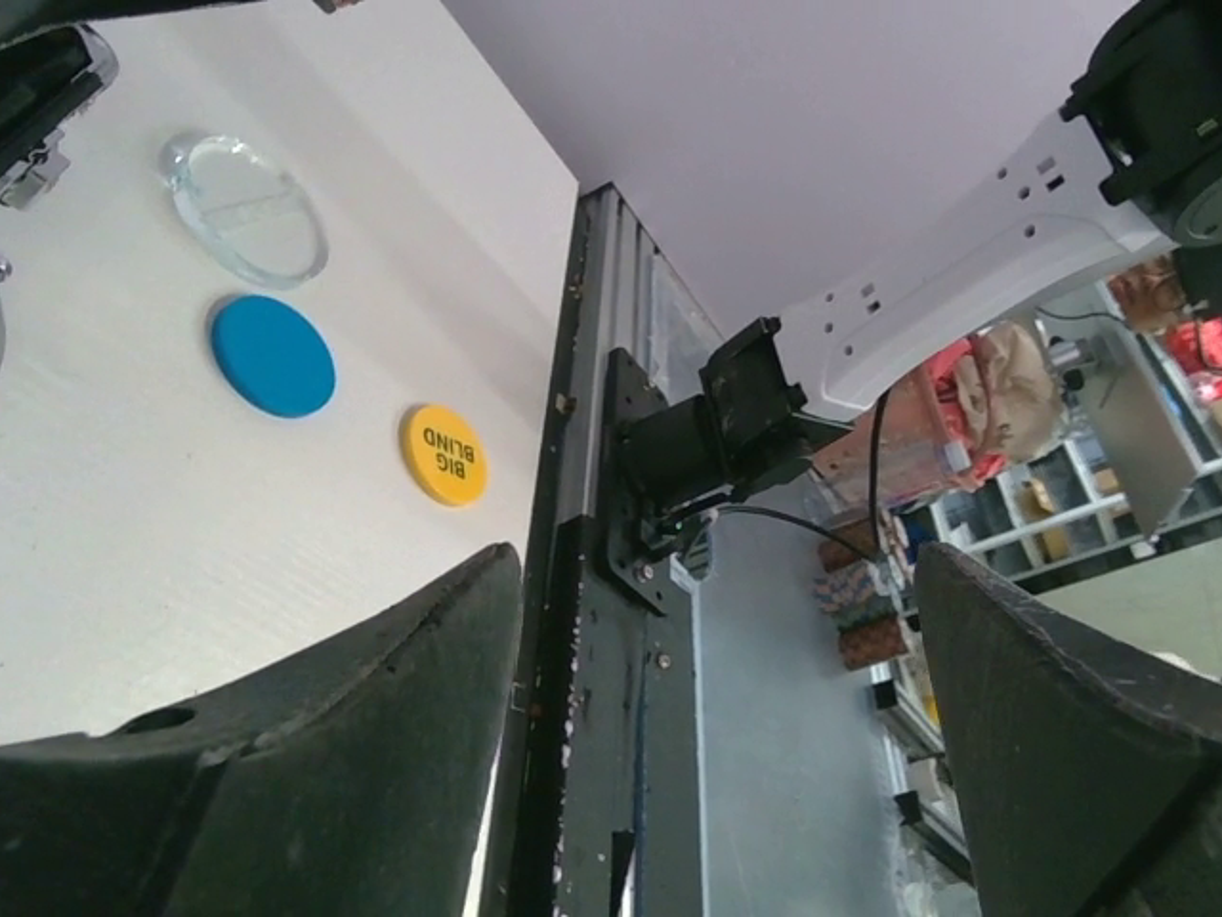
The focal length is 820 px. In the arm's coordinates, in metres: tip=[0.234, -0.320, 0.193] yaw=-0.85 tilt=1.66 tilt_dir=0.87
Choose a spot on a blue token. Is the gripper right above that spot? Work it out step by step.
Blue token: pixel (270, 348)
Going straight down, the gripper lands at: (93, 811)
Gap right in the picture ~ -0.036 m, ignoring height (the point only appears right of the landing spot because of the viewpoint)
Gap up in the picture ~ 0.166 m
Picture right, in the arm's axes = (cos(yaw), sin(yaw)) = (cos(-0.85), sin(-0.85)) = (0.660, -0.751)
Picture up, in the arm's axes = (-sin(yaw), cos(yaw)) = (0.751, 0.660)
Move = gap right * picture right + gap up * picture up = -0.036 * (0.660, -0.751) + 0.166 * (0.751, 0.660) = (0.101, 0.137) m
Goal = tip + move = (0.234, -0.320) + (0.101, 0.137) = (0.335, -0.183) m
Distance to move = sqrt(0.101**2 + 0.137**2) = 0.170 m
Lined up (within 0.02 m)? 0.170 >= 0.02, so no
